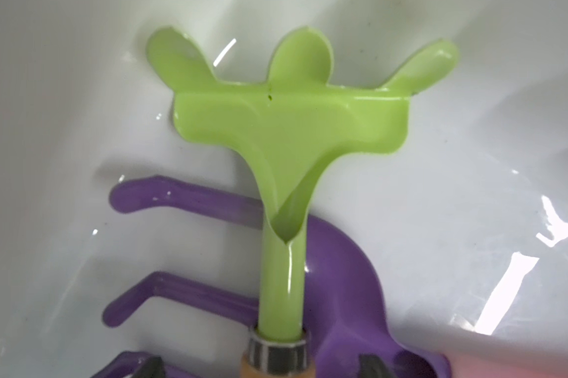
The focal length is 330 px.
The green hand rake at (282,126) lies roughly 6.6 cm from the fingertips.
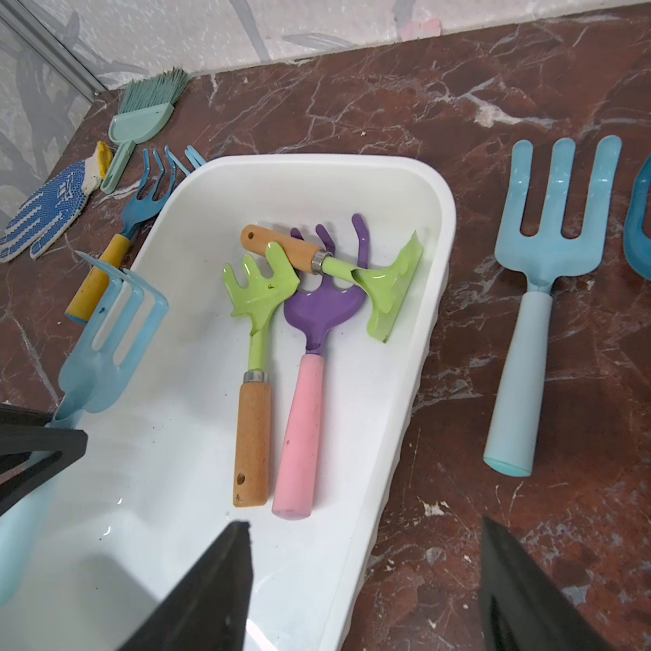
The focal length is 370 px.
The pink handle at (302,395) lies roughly 16.8 cm from the fingertips.
